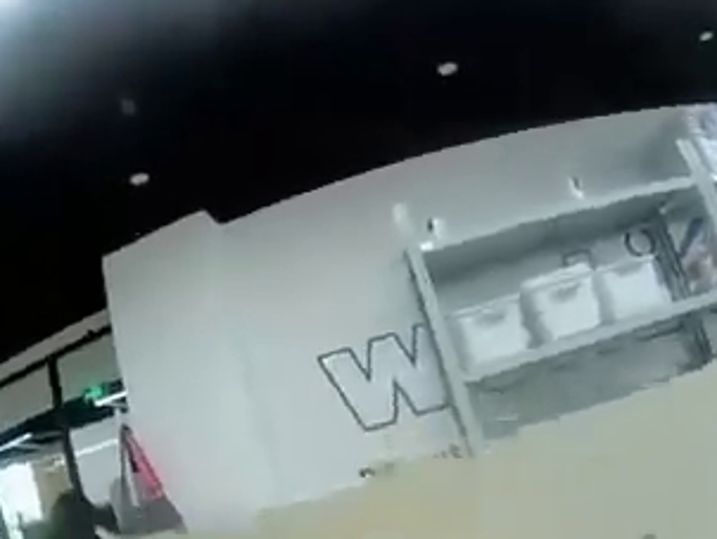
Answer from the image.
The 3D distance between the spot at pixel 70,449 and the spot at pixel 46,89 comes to 2.76 meters.
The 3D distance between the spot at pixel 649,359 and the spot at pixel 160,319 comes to 2.72 meters.
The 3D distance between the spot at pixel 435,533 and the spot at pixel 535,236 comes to 2.34 meters.
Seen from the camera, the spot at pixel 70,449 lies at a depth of 3.24 meters.
